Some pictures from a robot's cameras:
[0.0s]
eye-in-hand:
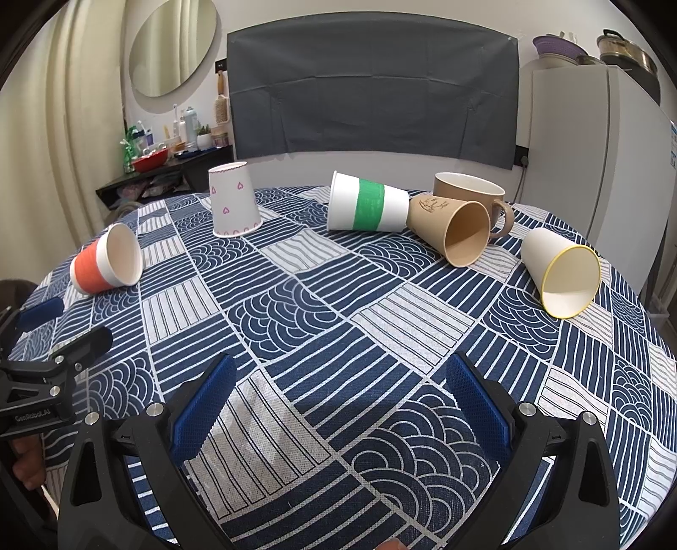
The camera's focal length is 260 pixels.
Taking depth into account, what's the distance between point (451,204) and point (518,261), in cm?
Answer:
Somewhere around 12.2 centimeters.
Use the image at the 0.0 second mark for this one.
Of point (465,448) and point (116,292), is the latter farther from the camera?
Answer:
yes
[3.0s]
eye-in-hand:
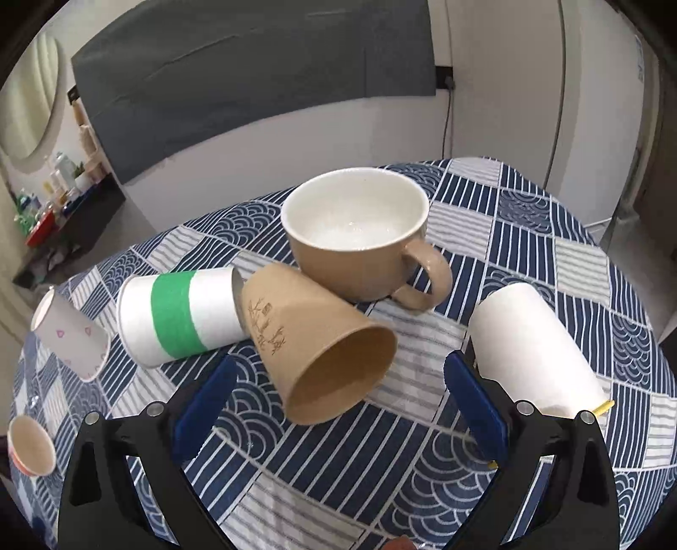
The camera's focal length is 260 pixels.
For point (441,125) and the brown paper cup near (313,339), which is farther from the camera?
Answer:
It's point (441,125).
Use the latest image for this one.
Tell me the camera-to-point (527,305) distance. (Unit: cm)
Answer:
11.0 centimeters, roughly.
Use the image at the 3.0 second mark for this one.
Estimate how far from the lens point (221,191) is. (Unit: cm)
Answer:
Close to 81.1 centimeters.
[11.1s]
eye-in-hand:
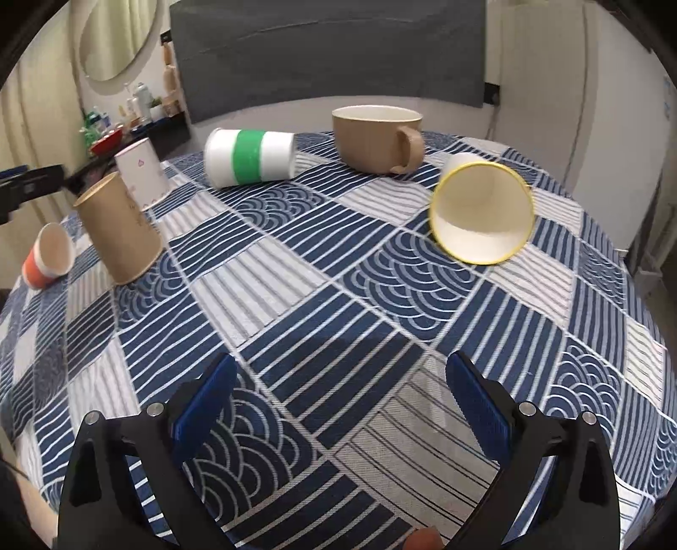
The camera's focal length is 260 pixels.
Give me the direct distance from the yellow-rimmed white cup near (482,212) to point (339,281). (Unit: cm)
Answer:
Roughly 11.1 centimeters.
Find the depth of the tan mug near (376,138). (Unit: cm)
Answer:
Close to 22.3 centimeters.
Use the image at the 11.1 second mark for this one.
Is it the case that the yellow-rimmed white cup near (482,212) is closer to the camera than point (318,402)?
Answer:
no
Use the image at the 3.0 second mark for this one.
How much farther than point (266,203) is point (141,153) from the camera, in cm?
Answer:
Point (141,153) sits 31.0 centimeters further back.
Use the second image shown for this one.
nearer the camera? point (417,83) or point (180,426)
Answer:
Point (180,426) is the nearer one.
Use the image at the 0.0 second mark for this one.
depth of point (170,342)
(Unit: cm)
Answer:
Roughly 17.4 centimeters from the viewpoint.
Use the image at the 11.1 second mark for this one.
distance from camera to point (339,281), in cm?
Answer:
The depth is 16.6 centimeters.
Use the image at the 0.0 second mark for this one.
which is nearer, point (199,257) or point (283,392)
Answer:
Point (283,392) is closer.
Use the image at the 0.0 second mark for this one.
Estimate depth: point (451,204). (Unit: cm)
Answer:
About 23.2 centimeters.
